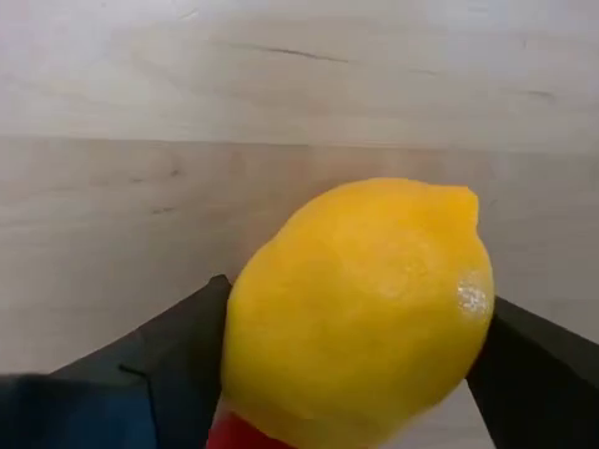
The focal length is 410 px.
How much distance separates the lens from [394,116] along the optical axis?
0.101 metres

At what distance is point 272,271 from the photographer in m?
0.083

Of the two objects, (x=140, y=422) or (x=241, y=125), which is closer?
(x=140, y=422)

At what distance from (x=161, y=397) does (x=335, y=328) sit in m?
0.032

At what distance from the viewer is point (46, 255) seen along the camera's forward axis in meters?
0.107

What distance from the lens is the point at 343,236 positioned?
0.078 m

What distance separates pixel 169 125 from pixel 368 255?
0.057 metres

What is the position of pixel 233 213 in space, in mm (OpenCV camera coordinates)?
(-17, -3, 107)

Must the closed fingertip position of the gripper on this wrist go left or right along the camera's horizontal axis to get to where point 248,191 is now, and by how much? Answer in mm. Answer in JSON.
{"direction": "left", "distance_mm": 27}

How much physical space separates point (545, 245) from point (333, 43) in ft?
0.282

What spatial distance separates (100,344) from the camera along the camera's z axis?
0.392ft

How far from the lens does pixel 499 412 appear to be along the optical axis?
82 millimetres

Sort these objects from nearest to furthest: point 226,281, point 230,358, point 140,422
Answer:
1. point 140,422
2. point 230,358
3. point 226,281

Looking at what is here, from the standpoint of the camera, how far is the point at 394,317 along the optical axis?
7.4 cm

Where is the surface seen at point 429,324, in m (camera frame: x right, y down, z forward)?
(0.024, 0.019, 0.075)

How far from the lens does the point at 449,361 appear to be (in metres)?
0.078

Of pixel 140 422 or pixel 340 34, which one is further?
pixel 340 34

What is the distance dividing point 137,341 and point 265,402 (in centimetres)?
2.9

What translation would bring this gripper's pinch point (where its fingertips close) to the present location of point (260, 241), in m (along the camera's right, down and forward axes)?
(-0.024, -0.015, 0.002)

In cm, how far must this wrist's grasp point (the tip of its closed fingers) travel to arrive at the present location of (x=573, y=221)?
7.1

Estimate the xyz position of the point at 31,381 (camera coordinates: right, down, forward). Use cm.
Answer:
(-2.4, 1.4, 3.6)

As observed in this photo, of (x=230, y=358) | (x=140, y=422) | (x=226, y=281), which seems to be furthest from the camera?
(x=226, y=281)

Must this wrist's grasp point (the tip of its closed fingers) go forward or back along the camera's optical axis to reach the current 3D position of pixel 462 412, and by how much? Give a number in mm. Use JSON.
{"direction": "forward", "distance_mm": 36}

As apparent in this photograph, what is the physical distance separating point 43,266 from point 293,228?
0.235 feet

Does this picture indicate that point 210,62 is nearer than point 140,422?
No

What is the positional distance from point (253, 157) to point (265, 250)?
2.7 centimetres

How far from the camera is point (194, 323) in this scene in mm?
77
